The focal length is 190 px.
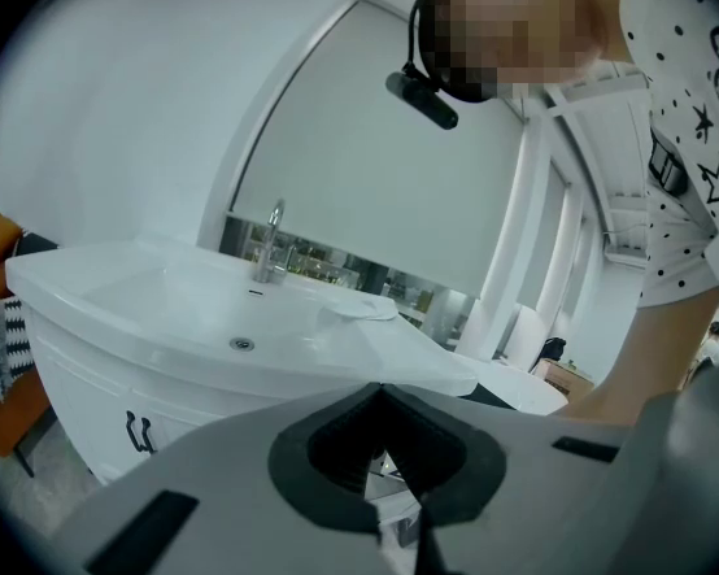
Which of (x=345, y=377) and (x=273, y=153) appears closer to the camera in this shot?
(x=345, y=377)

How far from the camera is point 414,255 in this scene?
1.007 metres

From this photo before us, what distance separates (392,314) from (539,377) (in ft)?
5.725

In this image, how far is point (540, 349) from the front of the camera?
1470mm

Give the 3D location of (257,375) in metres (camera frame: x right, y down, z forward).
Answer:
(-0.134, 0.114, 0.231)

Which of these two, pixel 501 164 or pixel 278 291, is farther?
pixel 501 164

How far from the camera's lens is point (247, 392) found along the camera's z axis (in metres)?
0.234

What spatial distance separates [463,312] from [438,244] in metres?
0.886

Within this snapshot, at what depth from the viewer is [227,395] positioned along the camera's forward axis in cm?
23.7

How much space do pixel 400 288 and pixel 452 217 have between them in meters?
0.669

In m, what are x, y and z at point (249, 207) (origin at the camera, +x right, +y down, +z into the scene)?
(-0.458, -0.331, 0.736)

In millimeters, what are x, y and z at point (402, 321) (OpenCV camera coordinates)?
(158, 124, 699)

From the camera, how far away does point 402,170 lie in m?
0.875

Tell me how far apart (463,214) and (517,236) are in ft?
1.487

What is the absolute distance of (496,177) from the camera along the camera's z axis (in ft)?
3.449

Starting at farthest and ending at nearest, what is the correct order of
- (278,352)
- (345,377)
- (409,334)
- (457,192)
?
(457,192), (409,334), (278,352), (345,377)

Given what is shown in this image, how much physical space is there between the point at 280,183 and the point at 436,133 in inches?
34.06

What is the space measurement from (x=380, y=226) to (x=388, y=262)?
0.607 ft

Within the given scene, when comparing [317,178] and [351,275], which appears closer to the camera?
[317,178]

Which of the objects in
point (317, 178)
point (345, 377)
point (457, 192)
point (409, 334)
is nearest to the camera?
point (345, 377)

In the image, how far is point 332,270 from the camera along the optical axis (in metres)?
1.172

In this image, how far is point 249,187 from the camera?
71.6 cm

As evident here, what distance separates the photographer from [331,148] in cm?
76.3
